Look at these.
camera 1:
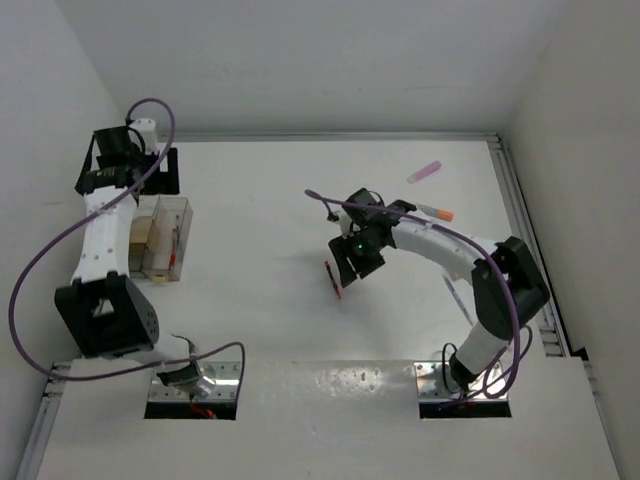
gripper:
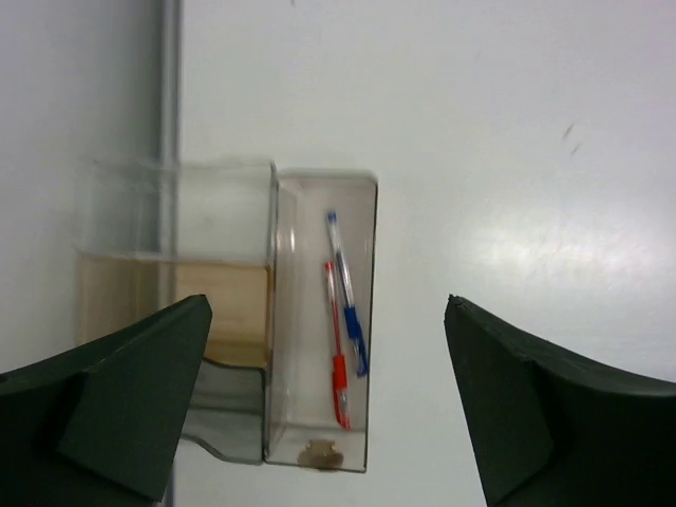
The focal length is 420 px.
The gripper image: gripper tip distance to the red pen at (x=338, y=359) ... 23.2 cm.
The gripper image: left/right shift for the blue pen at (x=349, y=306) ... 1.4 cm to the right.
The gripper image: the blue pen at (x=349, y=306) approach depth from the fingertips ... 11.9 cm.
